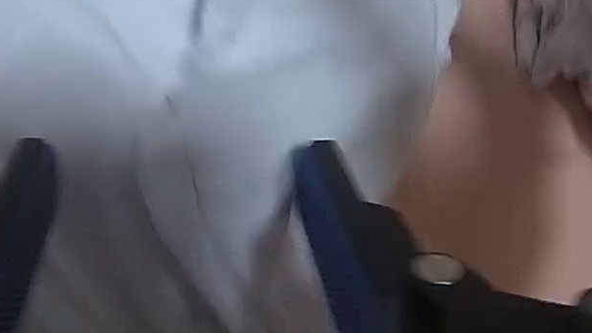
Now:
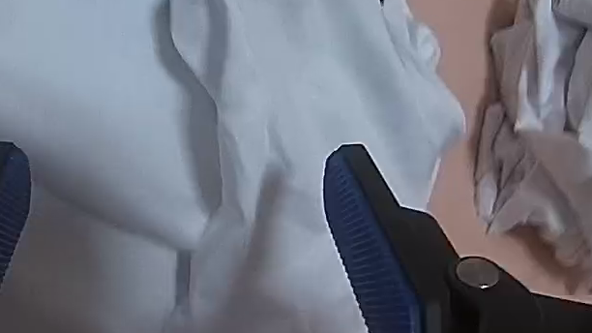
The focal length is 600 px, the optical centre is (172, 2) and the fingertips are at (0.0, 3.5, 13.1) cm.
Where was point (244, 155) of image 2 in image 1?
out of view
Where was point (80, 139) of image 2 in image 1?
out of view
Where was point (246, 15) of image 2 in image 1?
out of view
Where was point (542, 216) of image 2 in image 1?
[583, 64]
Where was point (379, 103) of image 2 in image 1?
out of view
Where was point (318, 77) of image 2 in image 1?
out of view
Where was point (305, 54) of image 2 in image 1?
out of view
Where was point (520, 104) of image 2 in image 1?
out of view
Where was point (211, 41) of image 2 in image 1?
out of view
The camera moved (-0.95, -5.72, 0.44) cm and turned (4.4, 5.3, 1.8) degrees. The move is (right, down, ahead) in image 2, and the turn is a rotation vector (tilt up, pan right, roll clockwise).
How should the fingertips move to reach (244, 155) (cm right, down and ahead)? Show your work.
Same point in image 1: out of view, so can't triangulate
Depth ≈ 13.5 cm
Right of the camera = (x - centre x) · depth / focal length = (244 - 172) · 13.5 / 600 = 1.6 cm
Down from the camera = (y - centre y) · depth / focal length = (155 - 2) · 13.5 / 600 = 3.4 cm
From the fingertips = (right, down, depth) - fingertips = (1.6, 3.4, 13.5) - (0.0, 3.5, 13.1) = (1.6, -0.1, 0.4) cm
Between the fingers? yes
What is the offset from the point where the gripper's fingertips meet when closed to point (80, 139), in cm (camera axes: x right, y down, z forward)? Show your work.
Same point in image 1: out of view, so can't triangulate
Depth ≈ 13.6 cm
Right of the camera = (x - centre x) · depth / focal length = (80 - 172) · 13.6 / 600 = -2.1 cm
Down from the camera = (y - centre y) · depth / focal length = (139 - 2) · 13.6 / 600 = 3.1 cm
From the fingertips = (right, down, depth) - fingertips = (-2.1, 3.1, 13.6) - (0.0, 3.5, 13.1) = (-2.1, -0.4, 0.5) cm
Between the fingers? maybe
